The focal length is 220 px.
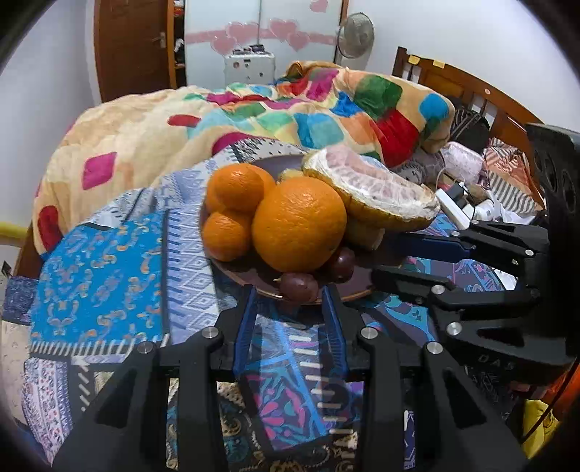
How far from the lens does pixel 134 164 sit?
0.334 meters

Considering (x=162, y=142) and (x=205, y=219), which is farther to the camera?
(x=162, y=142)

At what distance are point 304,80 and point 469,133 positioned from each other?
0.772 m

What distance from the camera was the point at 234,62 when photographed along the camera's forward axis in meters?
1.172

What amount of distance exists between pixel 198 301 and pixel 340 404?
121 mm

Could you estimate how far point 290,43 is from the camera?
1403 mm

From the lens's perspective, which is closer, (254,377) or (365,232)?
(254,377)

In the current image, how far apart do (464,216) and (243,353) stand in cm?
65.4

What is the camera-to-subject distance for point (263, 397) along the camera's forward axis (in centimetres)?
10.8

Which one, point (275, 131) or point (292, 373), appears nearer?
point (292, 373)

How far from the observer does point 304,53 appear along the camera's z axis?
1500 millimetres

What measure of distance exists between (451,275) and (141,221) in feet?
1.052

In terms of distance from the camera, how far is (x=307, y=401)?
4.22 inches

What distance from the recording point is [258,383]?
11.4 cm

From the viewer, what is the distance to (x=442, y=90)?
0.902 m

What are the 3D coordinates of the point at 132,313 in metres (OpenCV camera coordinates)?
(-0.125, 0.062, 0.134)

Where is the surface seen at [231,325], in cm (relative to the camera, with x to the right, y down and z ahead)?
(-2.4, 3.7, 8.4)
